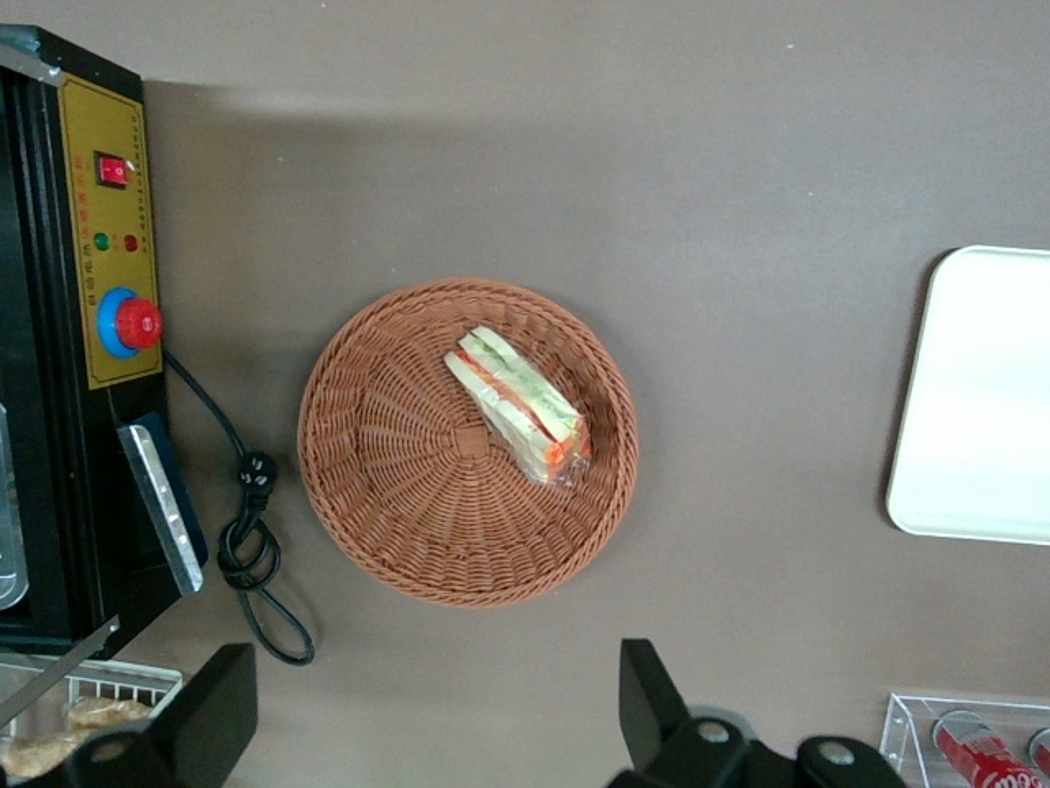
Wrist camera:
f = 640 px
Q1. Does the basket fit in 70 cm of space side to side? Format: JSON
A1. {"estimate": true}

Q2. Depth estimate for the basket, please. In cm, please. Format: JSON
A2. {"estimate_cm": 59.6}

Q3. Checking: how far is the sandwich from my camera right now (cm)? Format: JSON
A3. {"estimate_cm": 52.3}

